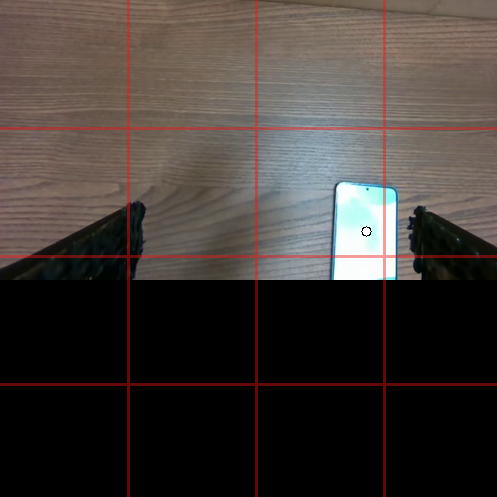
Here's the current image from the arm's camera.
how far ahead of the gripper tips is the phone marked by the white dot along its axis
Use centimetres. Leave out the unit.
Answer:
17.1
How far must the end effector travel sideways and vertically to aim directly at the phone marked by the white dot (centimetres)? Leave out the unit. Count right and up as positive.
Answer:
(10.1, -18.7)
